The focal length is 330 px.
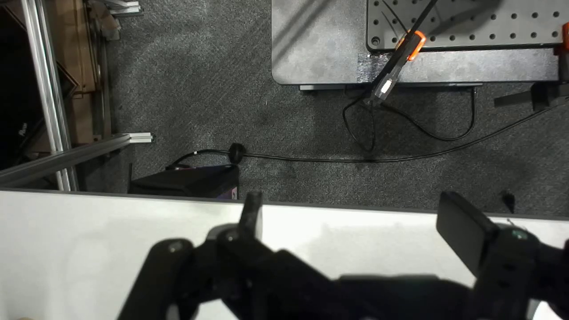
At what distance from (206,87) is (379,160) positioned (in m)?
0.743

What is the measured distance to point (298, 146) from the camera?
1.282 metres

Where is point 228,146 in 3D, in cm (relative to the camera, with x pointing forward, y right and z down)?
(132.6, -23.3, -5.7)

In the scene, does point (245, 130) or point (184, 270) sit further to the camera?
point (245, 130)

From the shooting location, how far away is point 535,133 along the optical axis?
1.154 meters

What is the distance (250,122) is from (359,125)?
42.7cm

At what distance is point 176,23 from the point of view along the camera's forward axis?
51.68 inches

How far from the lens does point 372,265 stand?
0.510 metres

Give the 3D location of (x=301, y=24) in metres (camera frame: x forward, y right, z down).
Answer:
(0.482, 0.023, -0.202)

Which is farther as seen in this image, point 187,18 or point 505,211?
point 187,18

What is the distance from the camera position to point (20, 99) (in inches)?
48.45

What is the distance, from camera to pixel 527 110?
3.769 feet

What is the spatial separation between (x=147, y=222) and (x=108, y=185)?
102.6cm

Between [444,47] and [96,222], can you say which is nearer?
[444,47]

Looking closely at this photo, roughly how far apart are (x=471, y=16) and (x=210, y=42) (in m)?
1.054

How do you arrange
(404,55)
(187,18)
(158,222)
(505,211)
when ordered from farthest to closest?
(187,18), (505,211), (158,222), (404,55)

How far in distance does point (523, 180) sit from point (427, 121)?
40.0 cm

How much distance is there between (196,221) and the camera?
1.792 ft

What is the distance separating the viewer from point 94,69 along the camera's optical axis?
4.318ft

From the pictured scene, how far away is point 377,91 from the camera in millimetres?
435

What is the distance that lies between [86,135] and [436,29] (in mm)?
1379

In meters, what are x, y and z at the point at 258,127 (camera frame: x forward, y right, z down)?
(1.299, -0.109, -0.134)

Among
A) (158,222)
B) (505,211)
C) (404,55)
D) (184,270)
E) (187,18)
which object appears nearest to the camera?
(184,270)
